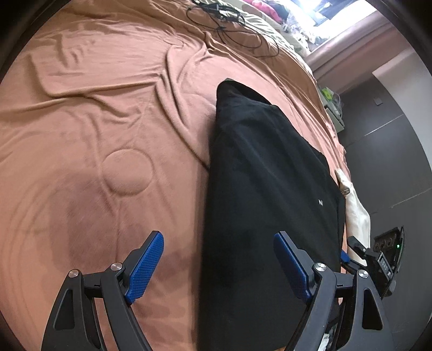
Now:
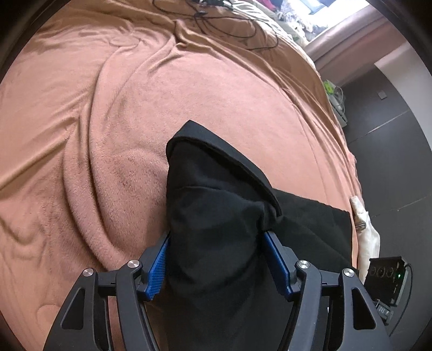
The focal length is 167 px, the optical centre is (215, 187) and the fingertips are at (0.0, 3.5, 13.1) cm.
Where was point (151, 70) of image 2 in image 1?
[196, 62]
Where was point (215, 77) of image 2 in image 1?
[232, 72]
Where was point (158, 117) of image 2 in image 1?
[204, 84]
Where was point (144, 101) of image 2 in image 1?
[195, 76]
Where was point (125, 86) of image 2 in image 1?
[185, 67]
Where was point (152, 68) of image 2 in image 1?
[197, 61]
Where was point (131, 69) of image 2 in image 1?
[184, 59]
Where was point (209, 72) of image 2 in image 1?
[229, 69]
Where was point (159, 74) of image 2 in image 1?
[201, 65]
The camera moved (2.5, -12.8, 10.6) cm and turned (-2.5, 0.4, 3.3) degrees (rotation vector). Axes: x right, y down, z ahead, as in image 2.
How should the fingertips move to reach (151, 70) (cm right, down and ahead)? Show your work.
Match in image 1: (196, 62)
Lens distortion: too large to triangulate
Estimated depth: about 16.7 cm
Right of the camera: about -8.3 cm
Down from the camera: about -15.3 cm
Offset = (right, down, depth) - fingertips = (-8.3, -15.3, 16.7) - (0.0, 3.5, 13.1) = (-8.3, -18.8, 3.6) cm
If I closed now, would that point be between the fingertips? no
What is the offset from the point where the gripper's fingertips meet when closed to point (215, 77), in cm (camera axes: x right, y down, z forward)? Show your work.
Match in image 1: (232, 72)
Lens distortion: too large to triangulate
Estimated depth: about 22.3 cm
Right of the camera: about -0.1 cm
Down from the camera: about -17.5 cm
Offset = (right, down, depth) - fingertips = (-0.1, -17.5, 22.3) - (0.0, 3.5, 13.1) = (-0.1, -21.0, 9.2) cm
If I closed now, would that point be between the fingertips? no
